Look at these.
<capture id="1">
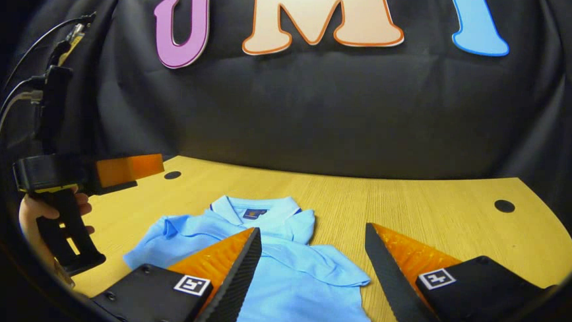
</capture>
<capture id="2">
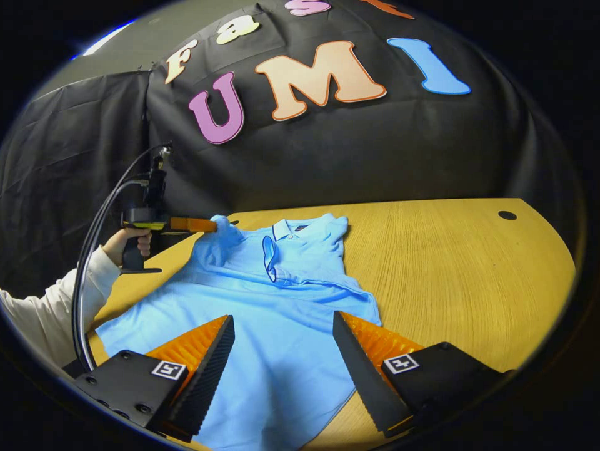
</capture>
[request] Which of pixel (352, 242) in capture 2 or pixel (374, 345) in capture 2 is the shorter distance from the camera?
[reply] pixel (374, 345) in capture 2
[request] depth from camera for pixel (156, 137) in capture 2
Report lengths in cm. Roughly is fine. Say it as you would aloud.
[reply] seventy-three centimetres
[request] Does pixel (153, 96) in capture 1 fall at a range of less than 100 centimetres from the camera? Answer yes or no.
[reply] yes
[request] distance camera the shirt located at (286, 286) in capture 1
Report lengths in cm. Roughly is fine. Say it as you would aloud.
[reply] twenty-two centimetres
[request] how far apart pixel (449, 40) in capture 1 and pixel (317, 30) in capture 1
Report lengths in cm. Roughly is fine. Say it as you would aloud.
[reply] thirty-one centimetres
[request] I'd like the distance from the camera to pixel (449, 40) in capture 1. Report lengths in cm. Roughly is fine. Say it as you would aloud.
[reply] twenty-eight centimetres
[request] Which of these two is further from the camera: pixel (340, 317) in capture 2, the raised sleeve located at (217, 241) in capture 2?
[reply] the raised sleeve located at (217, 241) in capture 2
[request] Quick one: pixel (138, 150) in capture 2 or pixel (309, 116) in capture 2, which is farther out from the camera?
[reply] pixel (138, 150) in capture 2
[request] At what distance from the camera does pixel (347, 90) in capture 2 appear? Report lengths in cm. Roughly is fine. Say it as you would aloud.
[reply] forty-four centimetres
